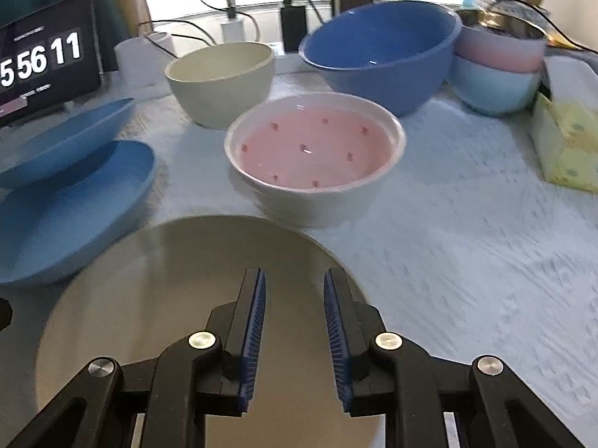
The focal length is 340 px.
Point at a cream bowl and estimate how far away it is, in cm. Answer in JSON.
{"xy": [219, 88], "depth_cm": 29.8}
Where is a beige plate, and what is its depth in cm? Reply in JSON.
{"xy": [161, 303], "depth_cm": 19.4}
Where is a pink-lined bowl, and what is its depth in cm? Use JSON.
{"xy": [315, 159], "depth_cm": 27.8}
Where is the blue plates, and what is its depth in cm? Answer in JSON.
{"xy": [69, 208], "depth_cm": 26.5}
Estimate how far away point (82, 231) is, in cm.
24.2
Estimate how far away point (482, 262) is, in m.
0.196
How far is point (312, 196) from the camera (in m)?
0.182
